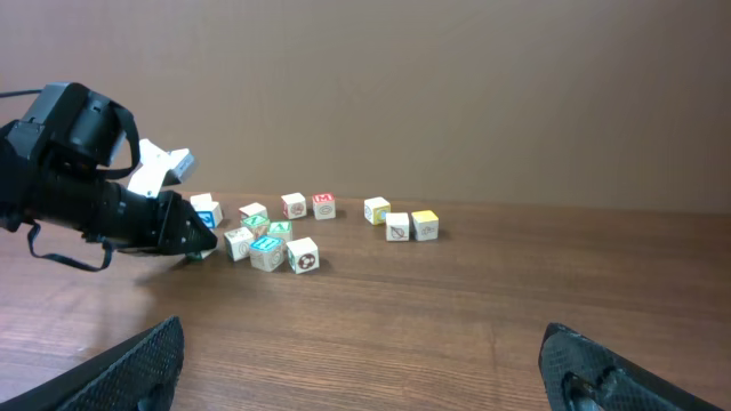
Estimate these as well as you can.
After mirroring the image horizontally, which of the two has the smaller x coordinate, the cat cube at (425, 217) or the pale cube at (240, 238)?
the cat cube
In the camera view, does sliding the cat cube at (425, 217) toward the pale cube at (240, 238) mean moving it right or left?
left
